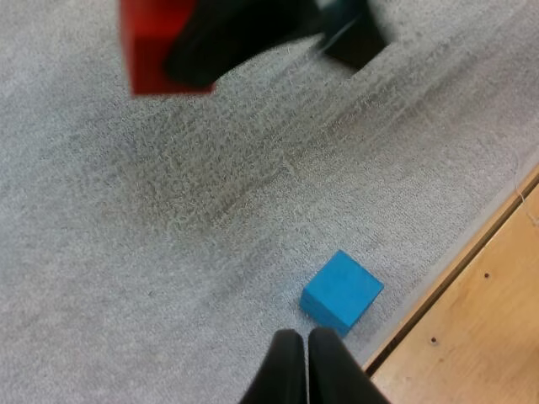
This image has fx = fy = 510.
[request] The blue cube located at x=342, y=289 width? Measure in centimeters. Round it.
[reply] 4 centimeters
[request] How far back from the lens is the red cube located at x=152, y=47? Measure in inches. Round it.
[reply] 8 inches
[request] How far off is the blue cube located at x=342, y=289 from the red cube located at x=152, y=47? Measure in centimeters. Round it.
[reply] 20 centimeters
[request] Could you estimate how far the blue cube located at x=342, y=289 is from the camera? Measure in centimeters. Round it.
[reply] 34 centimeters
